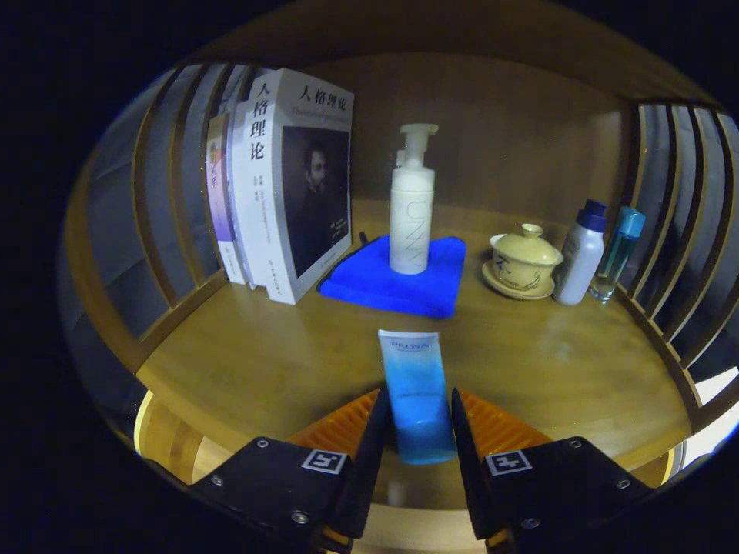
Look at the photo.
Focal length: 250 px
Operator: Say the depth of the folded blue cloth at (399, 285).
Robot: 23.8 centimeters.
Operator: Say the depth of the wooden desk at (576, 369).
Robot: 14.1 centimeters.
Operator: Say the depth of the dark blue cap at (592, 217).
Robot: 16.5 centimeters.
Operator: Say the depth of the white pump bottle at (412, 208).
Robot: 22.7 centimeters.
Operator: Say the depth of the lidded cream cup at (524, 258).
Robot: 20.5 centimeters.
